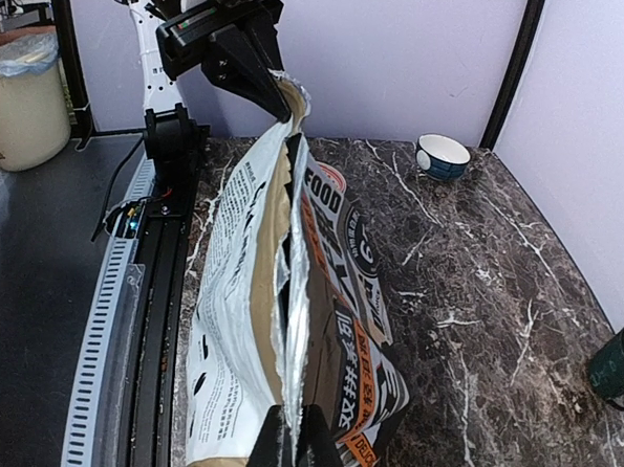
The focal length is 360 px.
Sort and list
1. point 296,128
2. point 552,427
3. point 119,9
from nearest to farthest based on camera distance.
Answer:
point 296,128, point 552,427, point 119,9

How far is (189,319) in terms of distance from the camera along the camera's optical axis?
427 millimetres

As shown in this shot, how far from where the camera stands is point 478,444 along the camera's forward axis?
344 millimetres

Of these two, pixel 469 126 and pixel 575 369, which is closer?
pixel 575 369

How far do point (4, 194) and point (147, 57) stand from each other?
0.44 meters

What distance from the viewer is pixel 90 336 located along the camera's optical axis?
0.39 metres

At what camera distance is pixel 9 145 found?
1.771 ft

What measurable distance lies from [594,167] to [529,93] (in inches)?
10.40

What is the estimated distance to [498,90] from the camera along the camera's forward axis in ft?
2.59

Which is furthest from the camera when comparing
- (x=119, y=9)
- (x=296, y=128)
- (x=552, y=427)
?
(x=119, y=9)

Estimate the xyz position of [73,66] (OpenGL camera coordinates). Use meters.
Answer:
(-0.502, 0.360, -0.591)

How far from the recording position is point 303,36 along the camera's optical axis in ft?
2.16

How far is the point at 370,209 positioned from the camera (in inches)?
24.32

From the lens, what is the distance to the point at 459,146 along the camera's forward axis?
70.1 cm

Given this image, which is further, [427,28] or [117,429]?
[427,28]

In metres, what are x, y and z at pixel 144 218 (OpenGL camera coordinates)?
(-0.272, 0.025, -0.541)

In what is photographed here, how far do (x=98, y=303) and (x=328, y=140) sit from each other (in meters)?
0.56

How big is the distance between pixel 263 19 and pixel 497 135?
825 mm

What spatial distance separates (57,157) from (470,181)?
0.91 meters

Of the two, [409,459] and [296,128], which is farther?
[409,459]

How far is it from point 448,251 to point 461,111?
0.46 meters

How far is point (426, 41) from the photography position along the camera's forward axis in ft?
2.27

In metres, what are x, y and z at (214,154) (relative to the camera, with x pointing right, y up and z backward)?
(-0.195, 0.160, -0.694)
